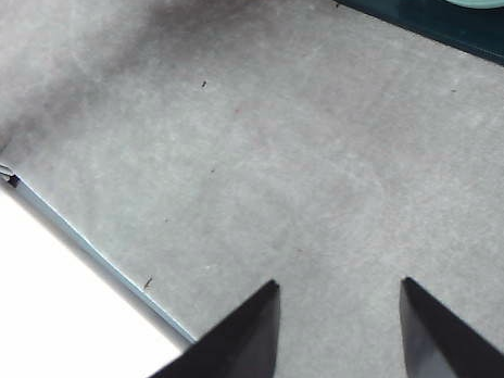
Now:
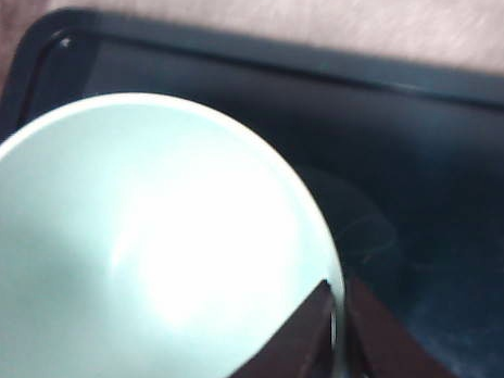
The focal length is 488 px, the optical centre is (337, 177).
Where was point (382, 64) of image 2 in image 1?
out of view
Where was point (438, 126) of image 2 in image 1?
out of view
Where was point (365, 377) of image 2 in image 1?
on the gripper
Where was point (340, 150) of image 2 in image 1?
out of view
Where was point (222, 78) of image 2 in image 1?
out of view
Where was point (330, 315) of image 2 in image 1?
on the gripper
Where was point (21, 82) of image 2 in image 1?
out of view
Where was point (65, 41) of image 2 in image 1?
out of view
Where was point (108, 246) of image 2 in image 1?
out of view
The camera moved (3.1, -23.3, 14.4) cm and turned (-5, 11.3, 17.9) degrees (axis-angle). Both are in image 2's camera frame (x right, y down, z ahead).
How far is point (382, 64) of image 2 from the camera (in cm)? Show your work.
Same point in image 1: out of view, so can't triangulate
Depth ≈ 17.9 cm
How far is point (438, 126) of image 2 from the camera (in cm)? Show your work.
Same point in image 1: out of view, so can't triangulate
Depth ≈ 17.5 cm
